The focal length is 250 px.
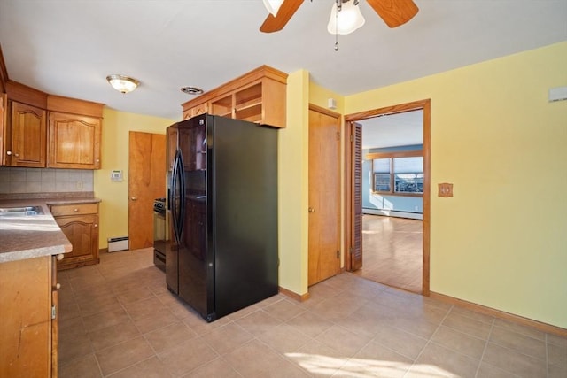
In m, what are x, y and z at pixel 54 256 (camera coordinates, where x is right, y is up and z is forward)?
(-1.12, -0.33, 1.23)

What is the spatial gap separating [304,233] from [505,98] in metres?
2.21

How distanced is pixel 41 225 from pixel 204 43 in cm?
178

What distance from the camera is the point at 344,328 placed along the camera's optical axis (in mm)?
2141

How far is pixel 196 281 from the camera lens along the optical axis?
7.70 ft

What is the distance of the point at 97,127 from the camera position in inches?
152

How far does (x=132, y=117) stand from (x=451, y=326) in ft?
17.1

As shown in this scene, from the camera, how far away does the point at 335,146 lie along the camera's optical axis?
10.8ft

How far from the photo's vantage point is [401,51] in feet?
7.24

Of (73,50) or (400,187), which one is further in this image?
(400,187)

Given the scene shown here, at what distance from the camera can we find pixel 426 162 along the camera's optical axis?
2.73 meters

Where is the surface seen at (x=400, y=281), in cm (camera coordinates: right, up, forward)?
(148, -116, 319)

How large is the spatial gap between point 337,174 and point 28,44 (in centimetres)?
325

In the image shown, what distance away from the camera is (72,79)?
9.41 ft

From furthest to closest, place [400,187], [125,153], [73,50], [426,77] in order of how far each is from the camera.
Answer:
[400,187]
[125,153]
[426,77]
[73,50]

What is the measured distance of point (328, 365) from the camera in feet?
5.66

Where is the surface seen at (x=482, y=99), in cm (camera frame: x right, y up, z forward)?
(187, 84, 238)

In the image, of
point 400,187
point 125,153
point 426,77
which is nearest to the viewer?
point 426,77

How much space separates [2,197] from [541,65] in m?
6.19

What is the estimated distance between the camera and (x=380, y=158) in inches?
355

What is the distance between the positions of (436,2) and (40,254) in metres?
2.56

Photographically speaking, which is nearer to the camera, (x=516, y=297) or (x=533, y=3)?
(x=533, y=3)
